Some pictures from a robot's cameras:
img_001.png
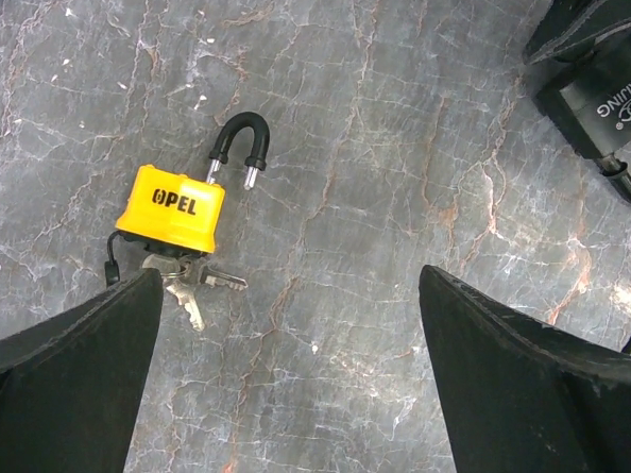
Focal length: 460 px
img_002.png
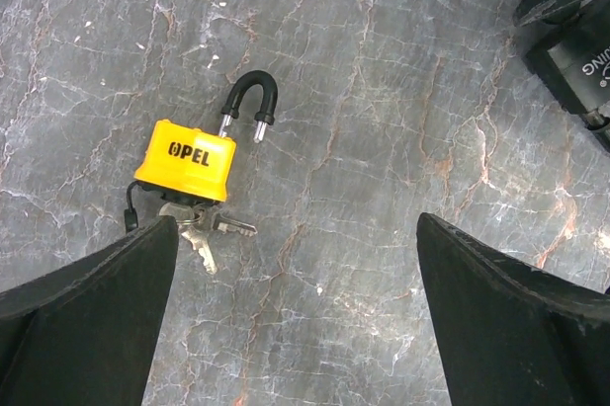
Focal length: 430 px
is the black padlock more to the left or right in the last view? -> Right
